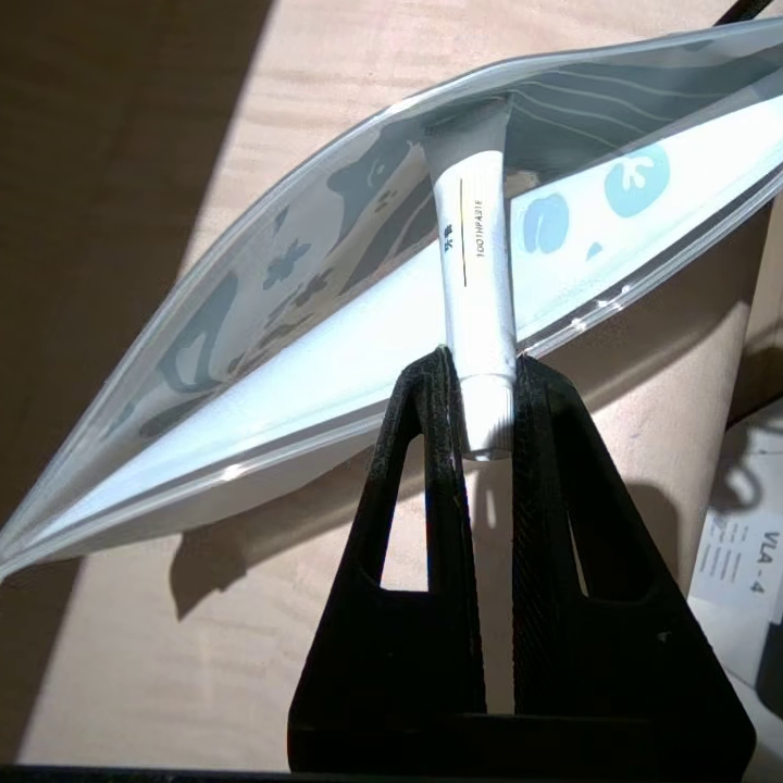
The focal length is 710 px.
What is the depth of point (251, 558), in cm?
25.7
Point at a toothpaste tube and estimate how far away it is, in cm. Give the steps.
Position in the image: (474, 272)
Edges: (441, 281), (511, 279)
Span in pixels = √((511 - 441)² + (281 - 279)²) = 70 px
Actual span ≈ 1.2 cm
Depth = focal length × actual span / span in pixels = 710 × 1.2 / 70 = 12.2 cm
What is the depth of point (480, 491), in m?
0.244
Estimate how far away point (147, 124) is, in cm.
29.9
